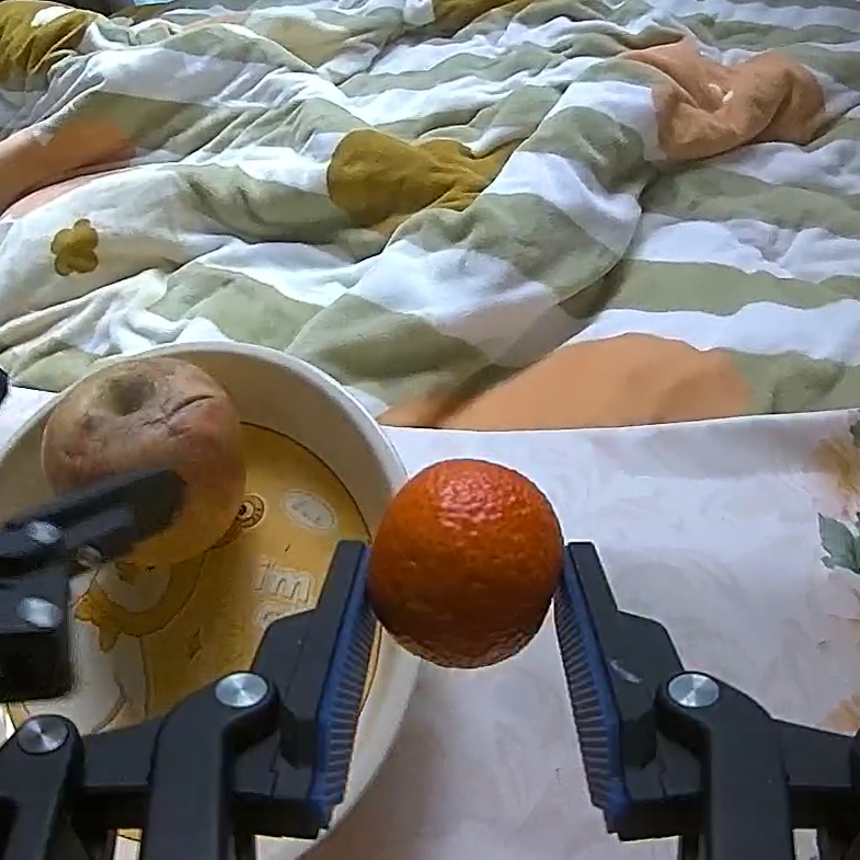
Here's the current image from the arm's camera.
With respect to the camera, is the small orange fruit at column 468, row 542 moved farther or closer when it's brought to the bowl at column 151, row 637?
farther
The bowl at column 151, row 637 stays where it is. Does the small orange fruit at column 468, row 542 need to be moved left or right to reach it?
left
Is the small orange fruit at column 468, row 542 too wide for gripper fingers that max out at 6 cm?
no
